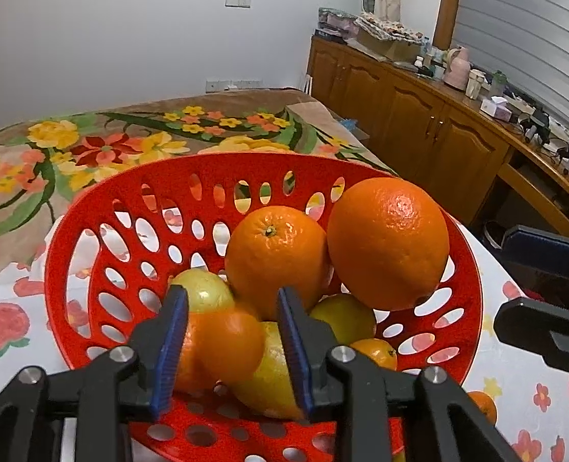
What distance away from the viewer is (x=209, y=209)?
24.2 centimetres

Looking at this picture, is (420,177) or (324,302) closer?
(324,302)

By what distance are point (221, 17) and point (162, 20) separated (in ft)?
1.218

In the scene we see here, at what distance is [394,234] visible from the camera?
0.515 feet

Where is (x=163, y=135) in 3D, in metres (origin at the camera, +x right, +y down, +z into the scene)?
(-0.396, -0.316, 0.948)

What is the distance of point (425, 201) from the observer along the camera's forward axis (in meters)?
0.171

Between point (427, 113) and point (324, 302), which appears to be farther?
point (427, 113)

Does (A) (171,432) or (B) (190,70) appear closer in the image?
(A) (171,432)

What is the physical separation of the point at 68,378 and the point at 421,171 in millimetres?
1648

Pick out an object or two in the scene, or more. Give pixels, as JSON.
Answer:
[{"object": "small orange", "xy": [229, 347]}, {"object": "red basket", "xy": [74, 262]}]

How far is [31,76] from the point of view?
46.99 inches

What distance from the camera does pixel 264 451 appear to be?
0.119 metres

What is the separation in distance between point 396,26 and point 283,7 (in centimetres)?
75.5

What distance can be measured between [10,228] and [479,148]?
5.431 feet

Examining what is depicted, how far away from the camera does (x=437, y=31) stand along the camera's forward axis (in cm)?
145.9

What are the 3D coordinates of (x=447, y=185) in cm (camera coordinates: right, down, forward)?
(79.6, -20.4, 135.6)

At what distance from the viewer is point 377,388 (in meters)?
0.068

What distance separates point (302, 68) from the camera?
2.082m
